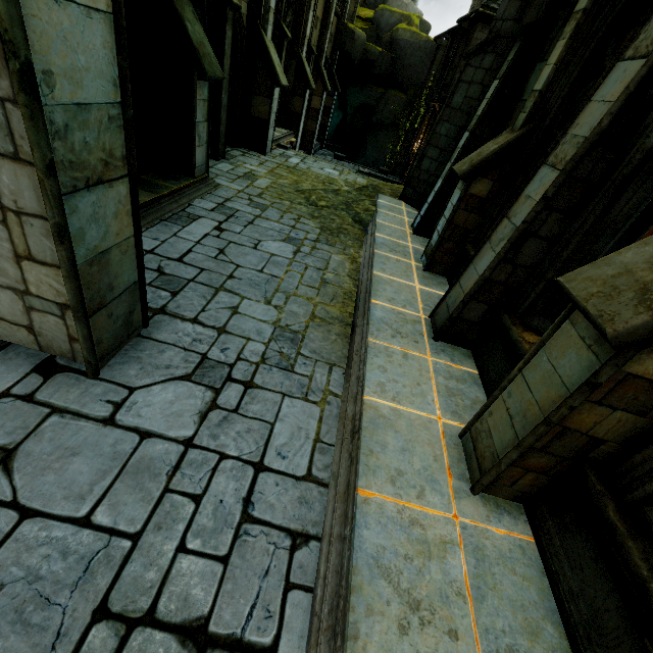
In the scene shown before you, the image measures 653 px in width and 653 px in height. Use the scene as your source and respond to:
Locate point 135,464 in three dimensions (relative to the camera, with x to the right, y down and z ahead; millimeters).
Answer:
(-1686, 1218, 2877)

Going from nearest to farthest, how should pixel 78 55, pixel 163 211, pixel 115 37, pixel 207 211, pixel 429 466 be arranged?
pixel 78 55 < pixel 115 37 < pixel 429 466 < pixel 163 211 < pixel 207 211

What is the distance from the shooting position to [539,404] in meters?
2.69

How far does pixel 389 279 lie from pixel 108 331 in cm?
476

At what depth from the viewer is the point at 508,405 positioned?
10.1 feet

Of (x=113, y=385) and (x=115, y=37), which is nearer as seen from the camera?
(x=115, y=37)

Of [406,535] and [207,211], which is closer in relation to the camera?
[406,535]

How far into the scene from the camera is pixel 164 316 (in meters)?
4.41

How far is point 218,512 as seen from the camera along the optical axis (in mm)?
2754

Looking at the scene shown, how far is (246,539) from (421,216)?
27.5 feet

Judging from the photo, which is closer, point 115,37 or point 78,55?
point 78,55

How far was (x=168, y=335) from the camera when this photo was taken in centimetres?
417

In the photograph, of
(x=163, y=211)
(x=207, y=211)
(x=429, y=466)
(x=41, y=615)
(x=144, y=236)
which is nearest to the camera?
(x=41, y=615)

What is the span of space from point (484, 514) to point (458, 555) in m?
0.53

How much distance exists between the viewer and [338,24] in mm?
23984

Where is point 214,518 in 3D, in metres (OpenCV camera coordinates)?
(-0.93, 1.60, 2.71)

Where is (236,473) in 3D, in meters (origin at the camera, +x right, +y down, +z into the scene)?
(-0.84, 1.37, 3.04)

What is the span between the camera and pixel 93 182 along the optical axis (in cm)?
267

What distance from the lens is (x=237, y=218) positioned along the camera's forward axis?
7.55 metres

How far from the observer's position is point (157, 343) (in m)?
4.03

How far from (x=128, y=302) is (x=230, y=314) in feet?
4.63

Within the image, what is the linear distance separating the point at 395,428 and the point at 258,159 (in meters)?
11.9

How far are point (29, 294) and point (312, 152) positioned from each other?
80.9 ft
